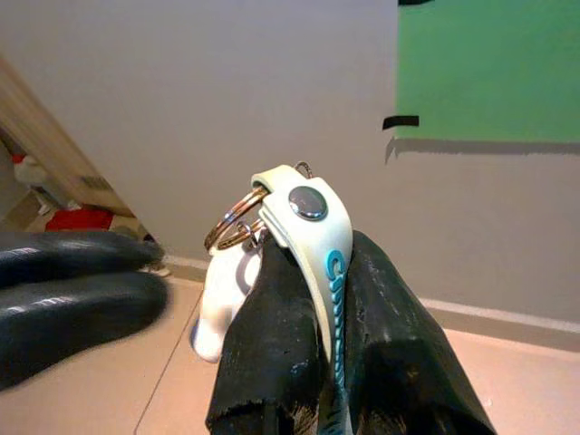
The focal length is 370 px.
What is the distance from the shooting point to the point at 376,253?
0.254 feet

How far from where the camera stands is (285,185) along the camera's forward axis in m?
0.076

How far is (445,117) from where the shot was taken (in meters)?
0.441

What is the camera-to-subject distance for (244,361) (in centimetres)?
5.7

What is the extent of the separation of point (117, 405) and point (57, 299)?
97.5 centimetres

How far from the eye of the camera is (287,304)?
63mm

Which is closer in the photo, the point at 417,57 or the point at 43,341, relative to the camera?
the point at 43,341

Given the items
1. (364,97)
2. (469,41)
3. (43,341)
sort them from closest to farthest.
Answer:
(43,341) < (469,41) < (364,97)

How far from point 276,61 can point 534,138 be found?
0.326 m

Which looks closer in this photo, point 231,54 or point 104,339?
point 104,339

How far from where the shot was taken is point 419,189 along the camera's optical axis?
54.8 cm

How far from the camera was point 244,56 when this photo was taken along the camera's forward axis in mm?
472

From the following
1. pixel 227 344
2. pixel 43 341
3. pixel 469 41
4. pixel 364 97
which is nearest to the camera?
pixel 227 344

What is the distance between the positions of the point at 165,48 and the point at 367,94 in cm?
28.6

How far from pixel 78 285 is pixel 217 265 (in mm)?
40

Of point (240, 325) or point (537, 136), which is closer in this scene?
point (240, 325)

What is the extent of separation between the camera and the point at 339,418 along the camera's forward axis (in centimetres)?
7.0

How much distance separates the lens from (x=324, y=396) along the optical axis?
6.9 cm

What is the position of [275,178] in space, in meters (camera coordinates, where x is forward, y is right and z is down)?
(0.079, -0.003, -0.008)

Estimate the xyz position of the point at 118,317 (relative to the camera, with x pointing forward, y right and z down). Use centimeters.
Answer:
(10.5, -4.9, 3.0)

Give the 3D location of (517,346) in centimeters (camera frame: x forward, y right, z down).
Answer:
(78.1, 50.0, 28.9)

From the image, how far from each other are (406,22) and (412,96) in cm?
8.9

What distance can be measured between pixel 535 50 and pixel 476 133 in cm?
11.1
